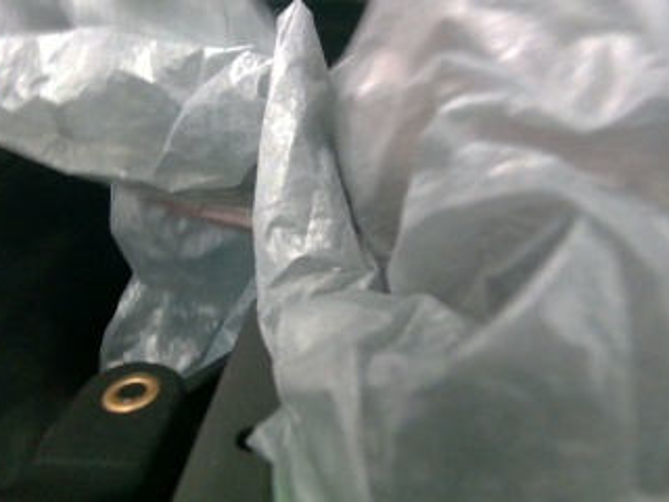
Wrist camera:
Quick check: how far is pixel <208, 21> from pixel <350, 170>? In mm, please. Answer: 63 millimeters.
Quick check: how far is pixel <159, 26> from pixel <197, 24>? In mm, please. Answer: 11 millimeters.
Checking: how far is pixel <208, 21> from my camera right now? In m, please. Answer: 0.12 meters.
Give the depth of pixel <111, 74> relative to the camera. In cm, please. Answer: 11 centimeters.
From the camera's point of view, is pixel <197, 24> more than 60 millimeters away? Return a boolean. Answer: True
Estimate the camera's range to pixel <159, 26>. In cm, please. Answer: 12 centimeters.
